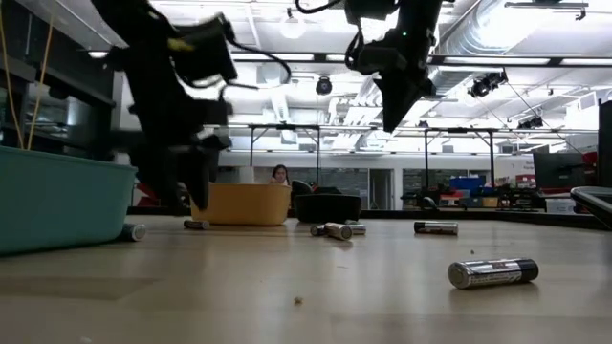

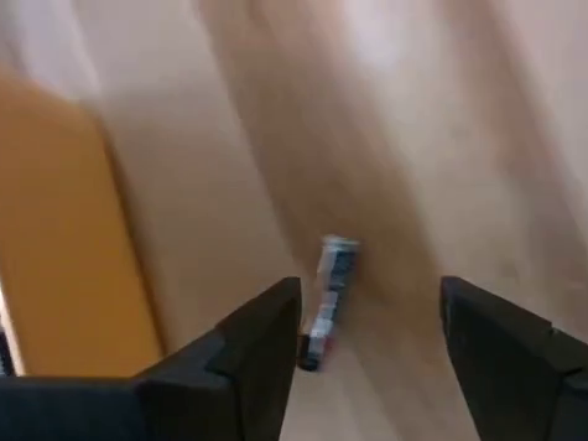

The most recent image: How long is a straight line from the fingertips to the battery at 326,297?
Measured from the fingertips, the battery at 326,297 is 0.026 m away.
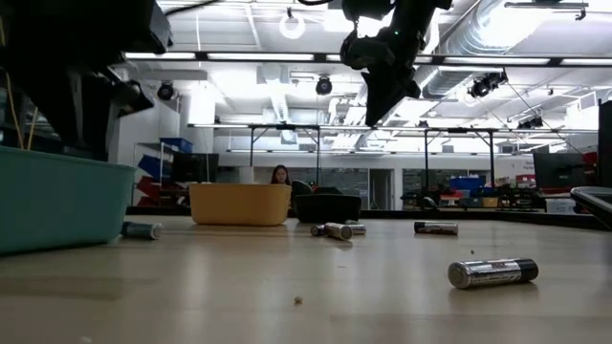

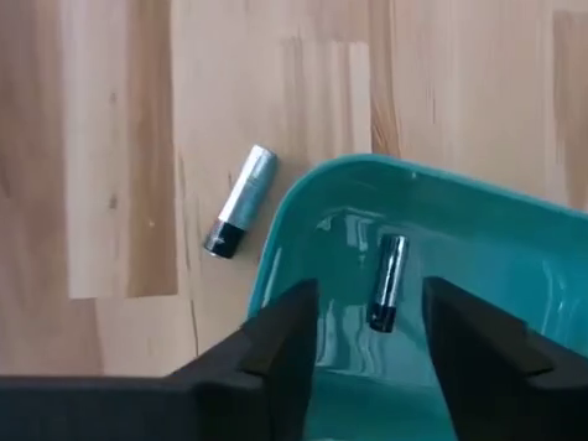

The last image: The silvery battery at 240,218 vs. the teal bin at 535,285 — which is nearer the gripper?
Measured against the silvery battery at 240,218 and the teal bin at 535,285, the gripper tips sit closer to the silvery battery.
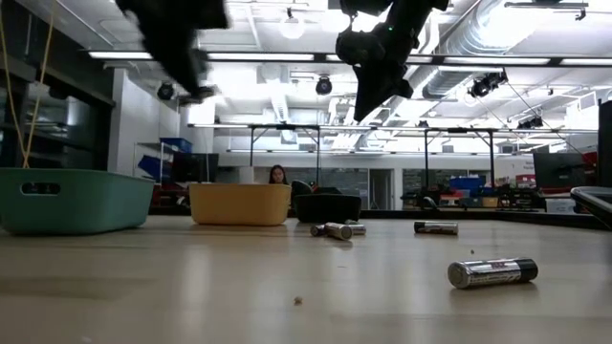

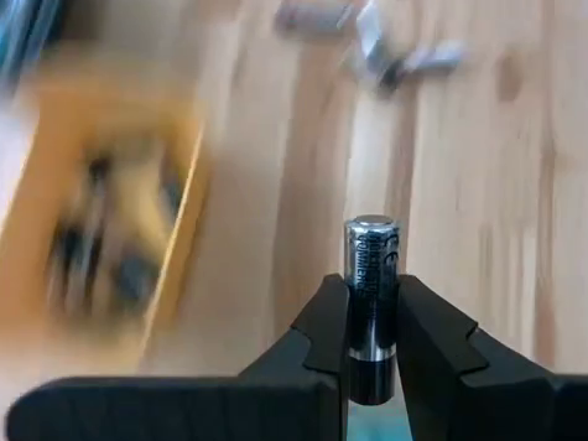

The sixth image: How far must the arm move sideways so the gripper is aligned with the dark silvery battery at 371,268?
The lateral move that lines the hand up with the dark silvery battery at 371,268 is 0.003 m left.
